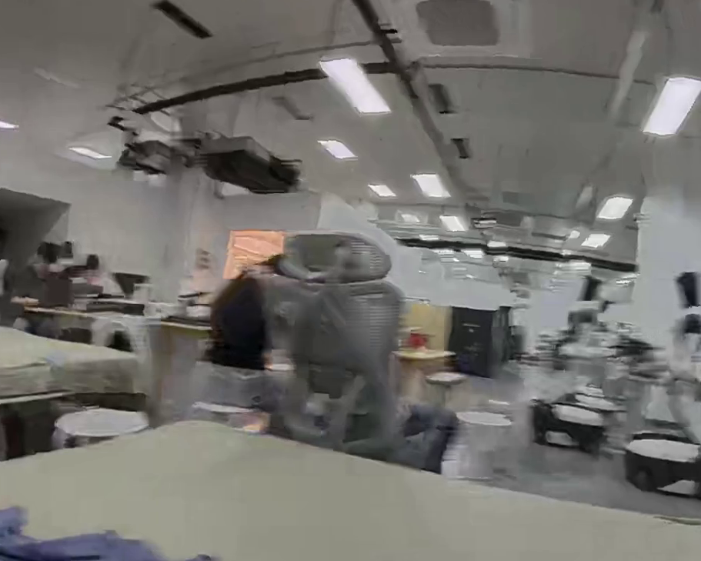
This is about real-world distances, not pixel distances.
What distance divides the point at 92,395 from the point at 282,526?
5.100 ft

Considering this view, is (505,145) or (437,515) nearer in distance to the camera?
(437,515)

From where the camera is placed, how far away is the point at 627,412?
327.4cm

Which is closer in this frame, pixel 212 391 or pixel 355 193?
pixel 212 391

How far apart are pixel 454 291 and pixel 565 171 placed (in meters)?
2.984

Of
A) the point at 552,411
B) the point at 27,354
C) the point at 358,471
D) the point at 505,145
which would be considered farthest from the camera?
the point at 505,145

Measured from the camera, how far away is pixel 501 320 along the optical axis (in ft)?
23.367

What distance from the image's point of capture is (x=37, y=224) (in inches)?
223.65

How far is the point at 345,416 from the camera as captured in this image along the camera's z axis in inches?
52.80

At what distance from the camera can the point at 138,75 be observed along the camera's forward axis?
6.595 metres

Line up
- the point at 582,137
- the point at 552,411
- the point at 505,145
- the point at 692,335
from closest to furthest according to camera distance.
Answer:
the point at 692,335, the point at 552,411, the point at 582,137, the point at 505,145

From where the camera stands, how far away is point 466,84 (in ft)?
21.310

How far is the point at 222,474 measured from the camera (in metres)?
0.935

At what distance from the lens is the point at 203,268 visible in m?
7.656

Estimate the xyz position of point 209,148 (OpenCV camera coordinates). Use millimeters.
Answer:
(-2235, -2156, 6712)

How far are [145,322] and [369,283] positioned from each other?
187.0 centimetres

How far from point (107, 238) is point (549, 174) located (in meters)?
7.654

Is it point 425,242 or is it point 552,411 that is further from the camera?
point 425,242

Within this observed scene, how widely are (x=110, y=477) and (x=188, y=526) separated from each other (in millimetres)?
290

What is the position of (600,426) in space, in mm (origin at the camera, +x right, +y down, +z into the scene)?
(2095, 1150, 3107)

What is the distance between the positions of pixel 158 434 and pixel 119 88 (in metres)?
7.577

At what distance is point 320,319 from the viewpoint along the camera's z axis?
134.8cm

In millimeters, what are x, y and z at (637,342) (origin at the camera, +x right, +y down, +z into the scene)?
(1870, 325, 2440)
